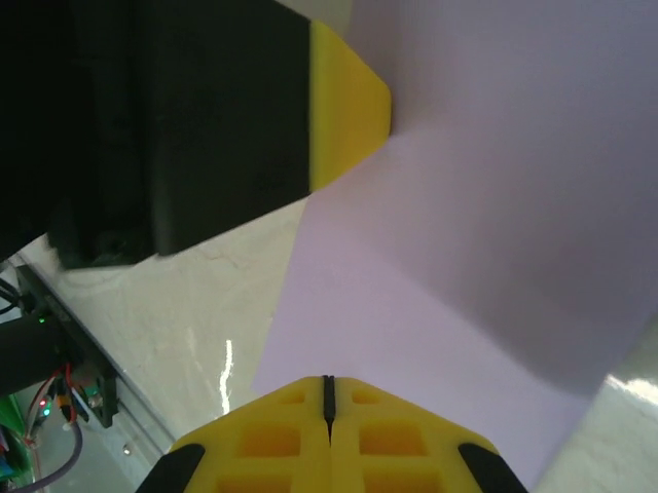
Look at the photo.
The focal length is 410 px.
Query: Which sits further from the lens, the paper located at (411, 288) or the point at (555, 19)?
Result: The paper located at (411, 288) sits farther back.
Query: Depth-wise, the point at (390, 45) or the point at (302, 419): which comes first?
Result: Closer: the point at (302, 419)
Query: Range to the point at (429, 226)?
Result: Close to 117 millimeters.
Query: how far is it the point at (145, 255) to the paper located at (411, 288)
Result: It's about 77 millimeters.
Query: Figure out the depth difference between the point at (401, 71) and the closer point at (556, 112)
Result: Roughly 21 millimeters farther from the camera.
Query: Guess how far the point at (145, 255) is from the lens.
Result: The point at (145, 255) sits about 88 millimeters away.
